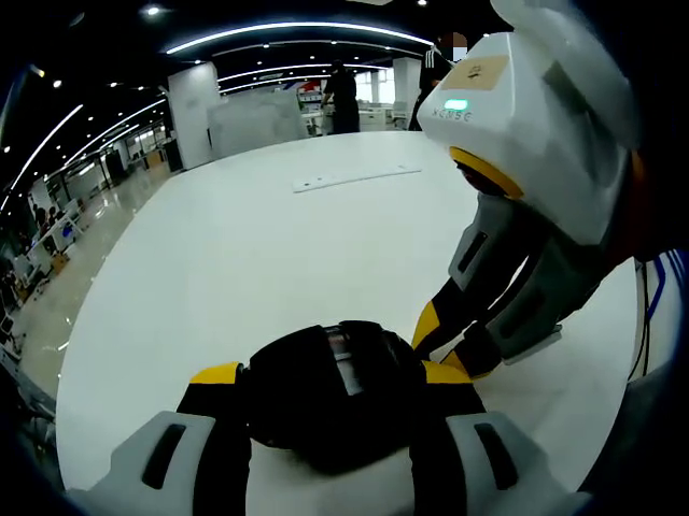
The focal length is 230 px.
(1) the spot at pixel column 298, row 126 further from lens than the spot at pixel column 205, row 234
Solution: yes
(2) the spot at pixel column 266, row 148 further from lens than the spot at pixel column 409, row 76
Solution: no
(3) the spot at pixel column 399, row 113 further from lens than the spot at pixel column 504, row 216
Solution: yes
